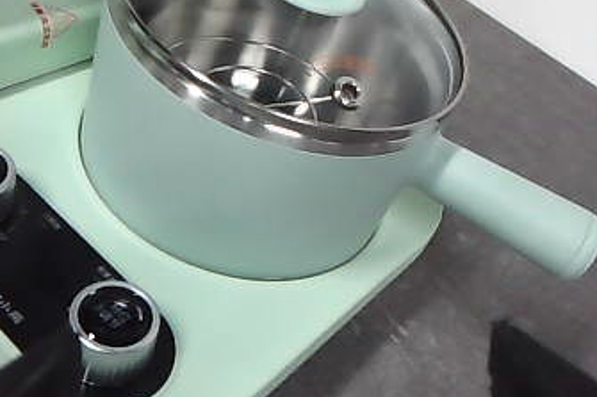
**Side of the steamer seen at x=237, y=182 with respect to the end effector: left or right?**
Easy: left.

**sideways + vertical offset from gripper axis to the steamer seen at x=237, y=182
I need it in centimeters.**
Shift 1.9 centimeters left and 4.8 centimeters down.

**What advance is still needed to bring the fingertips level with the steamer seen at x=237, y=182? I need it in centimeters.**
Looks like 18.0 centimeters.

